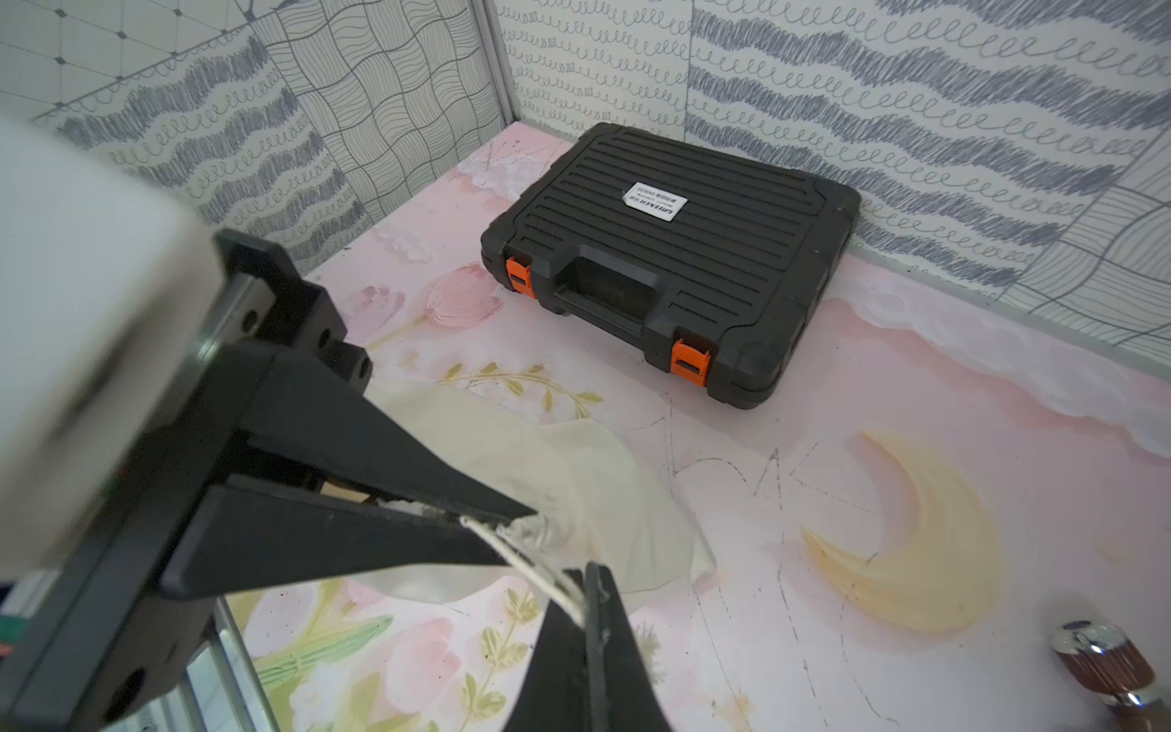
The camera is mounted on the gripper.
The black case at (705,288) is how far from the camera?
0.409 meters
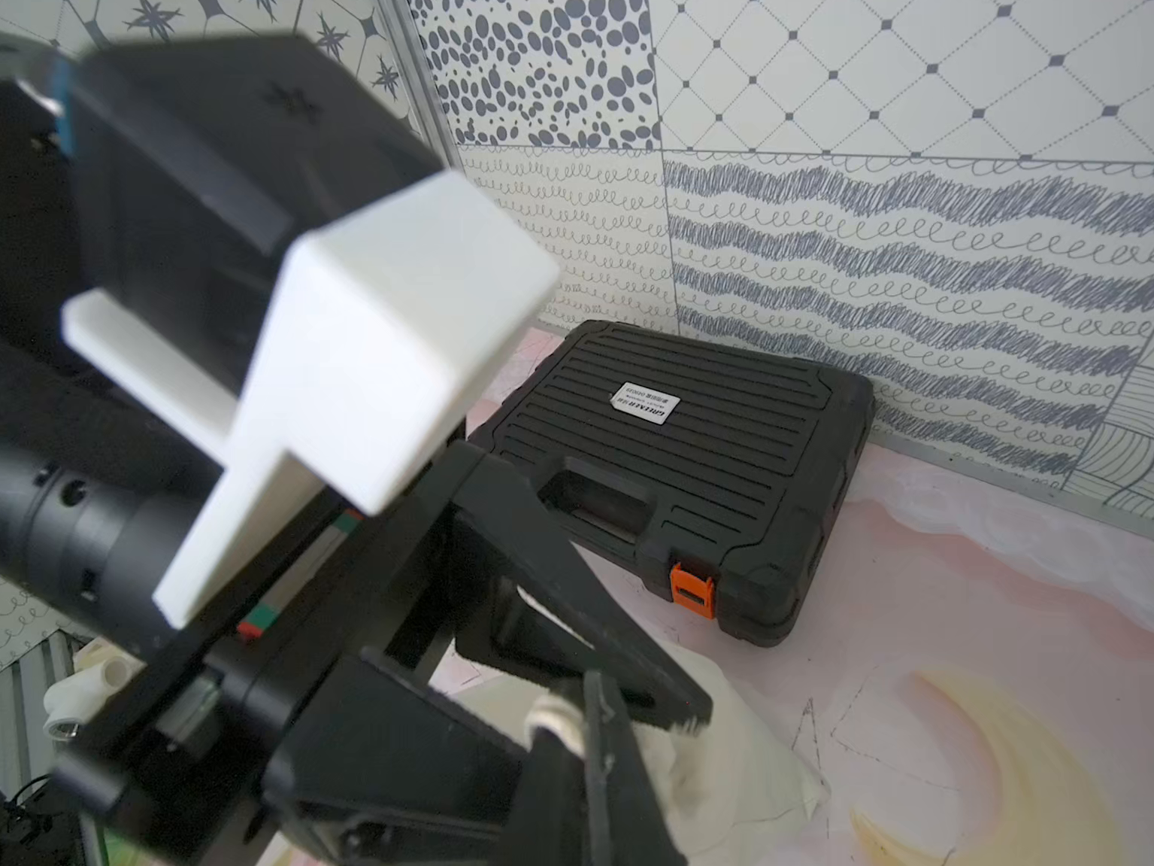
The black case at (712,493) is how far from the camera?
0.446 meters
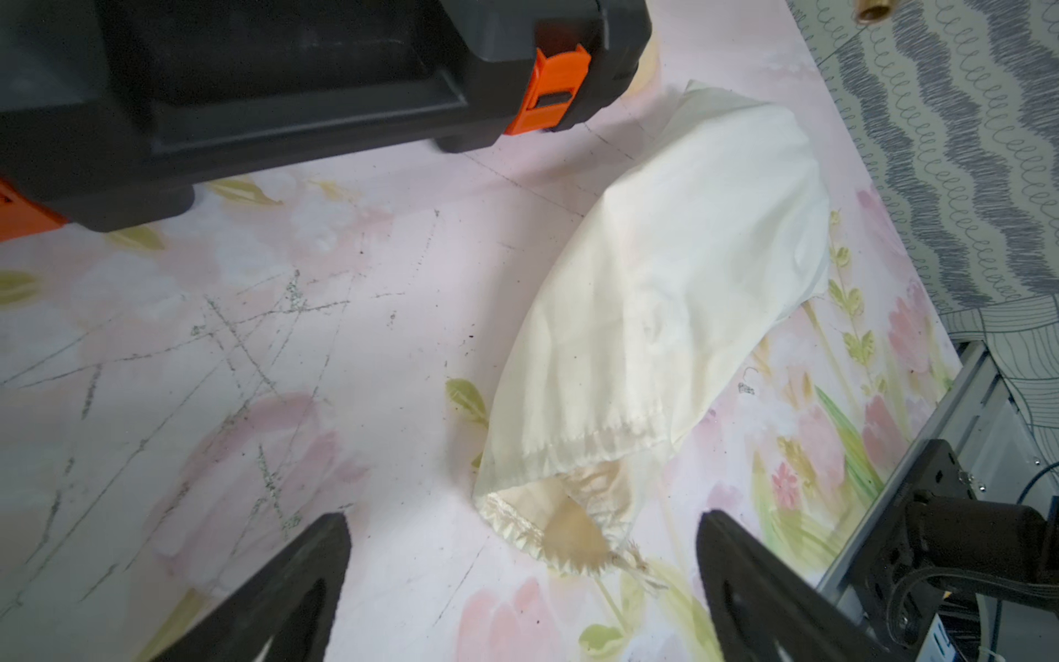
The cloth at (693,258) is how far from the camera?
0.204 meters
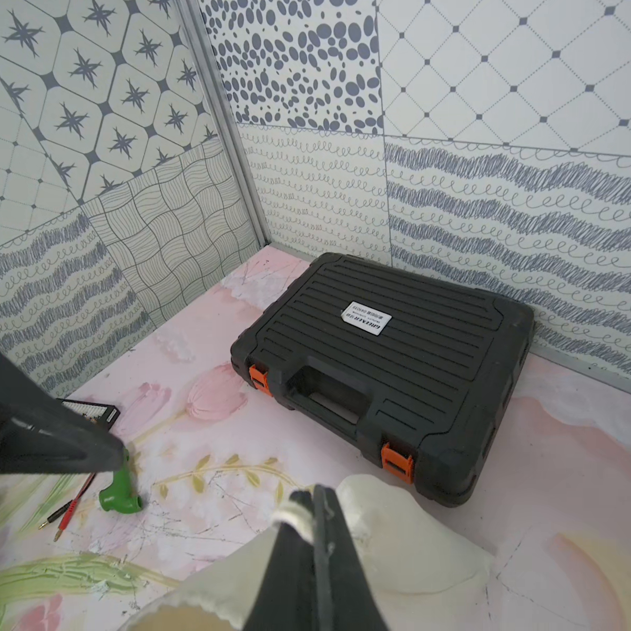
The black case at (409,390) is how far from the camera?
0.429 meters
